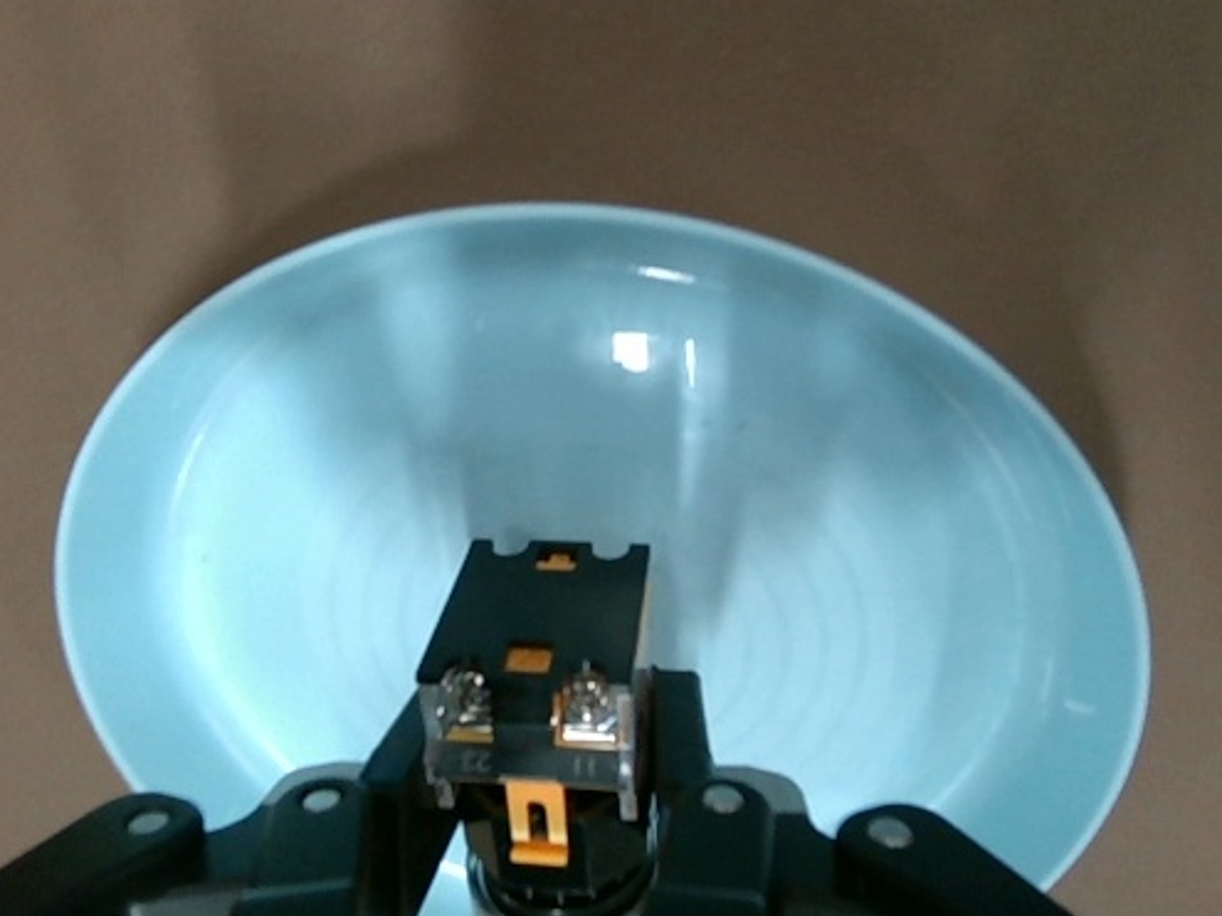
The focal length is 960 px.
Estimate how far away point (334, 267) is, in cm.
13.8
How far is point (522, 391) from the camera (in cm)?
15.4
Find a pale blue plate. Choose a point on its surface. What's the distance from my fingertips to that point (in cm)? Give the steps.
Where the fingertips would meet: at (554, 757), depth ≈ 16.4 cm
Pale blue plate: at (894, 581), depth ≈ 16.2 cm
Ahead = object depth - fingertip depth = 16.2 - 16.4 = -0.2 cm
Right of the fingertips ≈ 5.8 cm
Down from the fingertips ≈ -3.1 cm
Straight-line distance = √(ahead² + right² + down²) = √((-0.2)² + 5.8² + (-3.1)²) = 6.6 cm
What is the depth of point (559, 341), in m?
0.15
